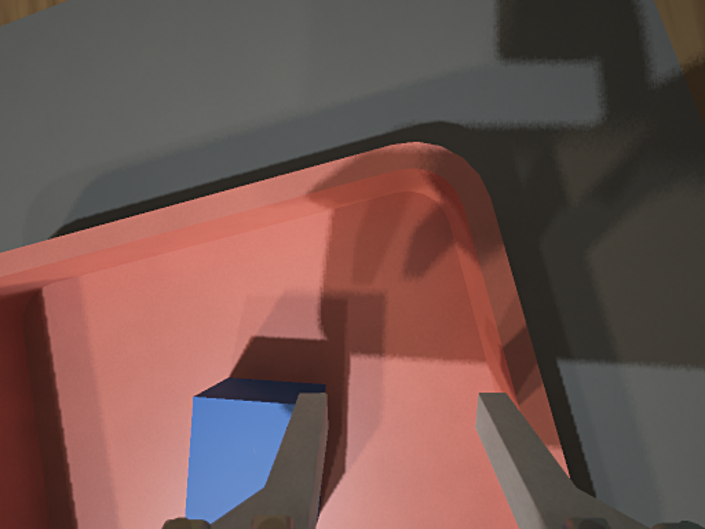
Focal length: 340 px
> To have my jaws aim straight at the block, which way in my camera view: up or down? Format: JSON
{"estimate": "down"}
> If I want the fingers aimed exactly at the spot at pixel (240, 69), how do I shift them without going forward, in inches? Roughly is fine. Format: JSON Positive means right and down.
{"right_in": -2, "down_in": -4}
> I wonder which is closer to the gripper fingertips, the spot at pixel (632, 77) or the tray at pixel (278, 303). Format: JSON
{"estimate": "tray"}
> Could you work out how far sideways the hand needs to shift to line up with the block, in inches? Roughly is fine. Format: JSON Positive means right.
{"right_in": -2}
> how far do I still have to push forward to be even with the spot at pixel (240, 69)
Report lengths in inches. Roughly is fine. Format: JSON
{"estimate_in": 3}
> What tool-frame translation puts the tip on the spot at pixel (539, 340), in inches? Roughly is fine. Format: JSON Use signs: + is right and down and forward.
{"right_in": 2, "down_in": 0, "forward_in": 1}
